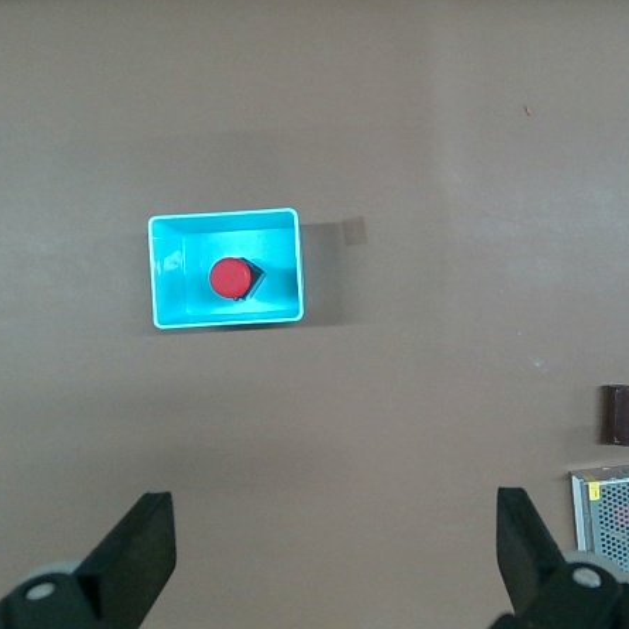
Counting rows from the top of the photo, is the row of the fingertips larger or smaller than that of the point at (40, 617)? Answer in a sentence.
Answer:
The row number is smaller for the fingertips.
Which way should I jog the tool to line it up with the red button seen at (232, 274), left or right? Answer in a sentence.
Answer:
Aligning the TCP with the red button seen at (232, 274) requires a shift to the left.
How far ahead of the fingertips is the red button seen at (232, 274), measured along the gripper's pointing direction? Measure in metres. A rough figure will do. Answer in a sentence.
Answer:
The forward distance from the fingertips along the tool axis to the red button seen at (232, 274) is 0.36 metres.
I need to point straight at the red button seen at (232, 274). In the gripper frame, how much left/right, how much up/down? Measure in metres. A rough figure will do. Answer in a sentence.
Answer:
To line the gripper up with the red button seen at (232, 274) in its own frame, it should move 0.12 metres to the left and 0.05 metres up.
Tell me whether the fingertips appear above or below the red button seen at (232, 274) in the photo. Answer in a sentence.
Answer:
The fingertips appear below the red button seen at (232, 274) in the photo.
